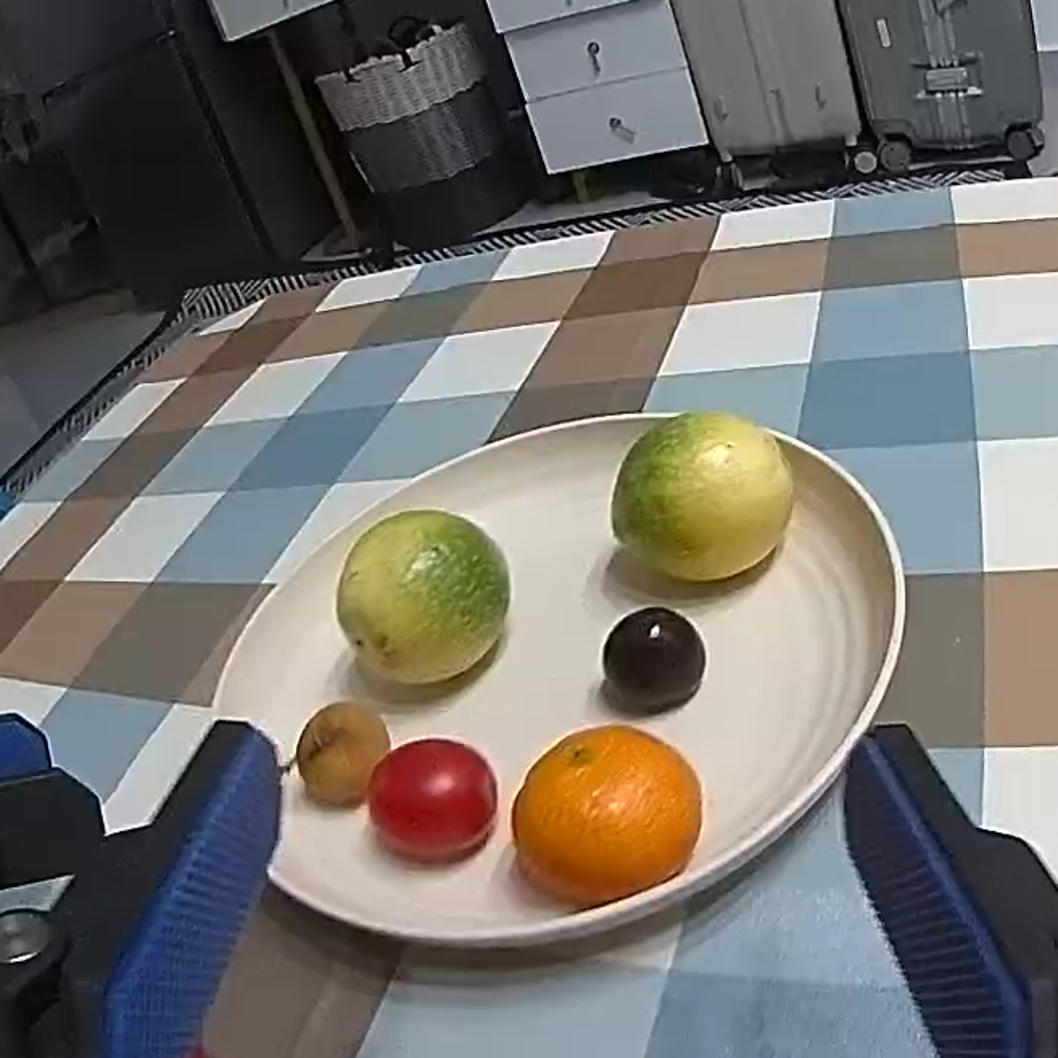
Stitching this image onto the right end of a panorama, would the cream oval plate seen at <805, 632> sit nearer the stitch line than the far edge? -> No
Slicing the image top to bottom at a point between the orange seen at <609, 805> and the red tomato seen at <430, 799>, would the orange seen at <609, 805> be in the left or right half? -> Right
Along the image's horizontal, which way should someone push the orange seen at <609, 805> to move it toward the red tomato seen at <430, 799>, left or right? -> Left
Say the cream oval plate seen at <805, 632> is blown leftward. Does it drift toward the middle or the edge of the image? -> The middle
